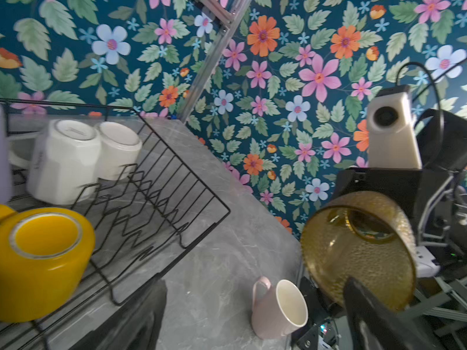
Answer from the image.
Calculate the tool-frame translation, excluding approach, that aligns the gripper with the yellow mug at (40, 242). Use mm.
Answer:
left: 213; down: 53
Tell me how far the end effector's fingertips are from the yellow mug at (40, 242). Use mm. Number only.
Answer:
234
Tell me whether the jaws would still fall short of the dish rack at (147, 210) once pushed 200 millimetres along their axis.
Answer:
yes
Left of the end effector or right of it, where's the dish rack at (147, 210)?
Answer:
left
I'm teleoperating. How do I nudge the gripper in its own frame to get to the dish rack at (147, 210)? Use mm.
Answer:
left: 249; down: 178; forward: 301
